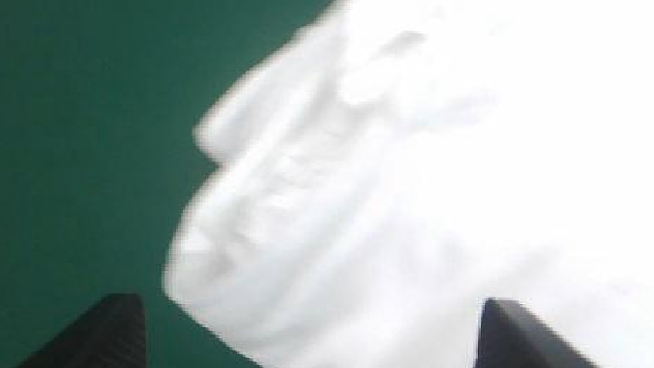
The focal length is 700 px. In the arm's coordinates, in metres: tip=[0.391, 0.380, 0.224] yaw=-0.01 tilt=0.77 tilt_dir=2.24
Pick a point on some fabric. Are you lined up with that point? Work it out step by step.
Fabric: pixel (513, 117)
Where the gripper would land if it went straight down: (514, 335)
Gap right in the picture ≈ 0.003 m
Gap up in the picture ≈ 0.074 m
Picture right, in the arm's axes = (cos(yaw), sin(yaw)) = (cos(-0.01), sin(-0.01)) = (1.000, -0.010)
Picture up, in the arm's axes = (-sin(yaw), cos(yaw)) = (0.010, 1.000)
Move = gap right × picture right + gap up × picture up = 0.003 × (1.000, -0.010) + 0.074 × (0.010, 1.000) = (0.004, 0.074) m
Target = tip + move = (0.391, 0.380) + (0.004, 0.074) = (0.395, 0.454) m
Length of the move = √(0.004² + 0.074²) = 0.074 m
Lined up (within 0.02 m)? 0.074 ≥ 0.02, so no
